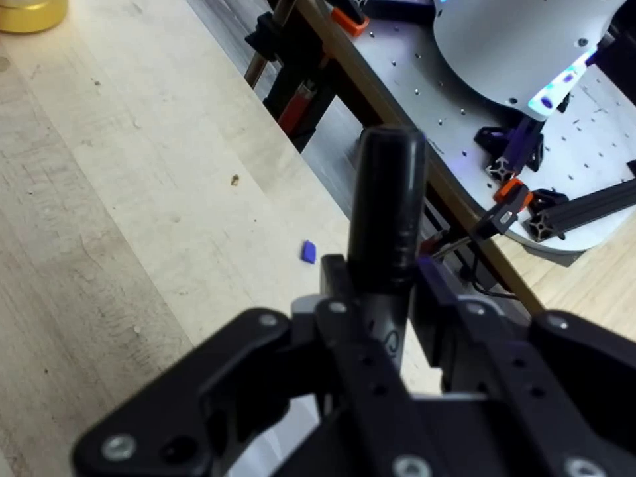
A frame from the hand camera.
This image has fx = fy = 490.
> how far between the point at (445,386) and the point at (473,430)
A. 0.011 meters B. 0.023 meters C. 0.049 meters
C.
> What's the straight distance from the point at (3,165) over to the point at (14,104)?
A. 0.042 meters B. 0.079 meters C. 0.149 meters
A.
> Can you tell how far the point at (338,340) is from the camera?
A. 0.066 meters B. 0.107 meters C. 0.175 meters
B.
> Distance of the point at (338,340) relative to the point at (317,160)?
A. 2.606 meters B. 4.568 meters C. 0.848 meters D. 1.487 meters
D.
